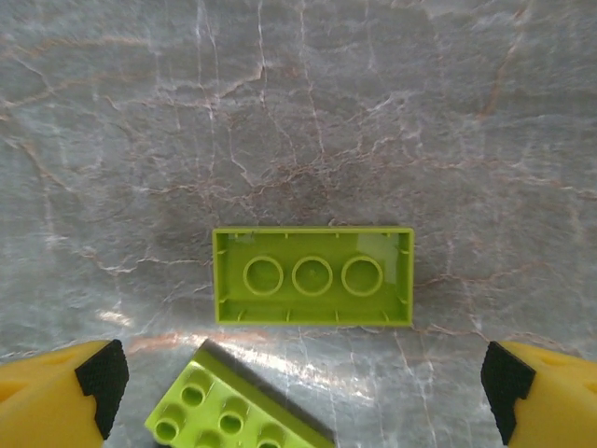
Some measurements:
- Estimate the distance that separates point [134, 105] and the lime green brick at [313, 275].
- 87 millimetres
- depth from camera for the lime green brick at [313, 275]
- 121 millimetres
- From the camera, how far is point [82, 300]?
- 136 millimetres
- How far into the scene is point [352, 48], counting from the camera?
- 123 millimetres
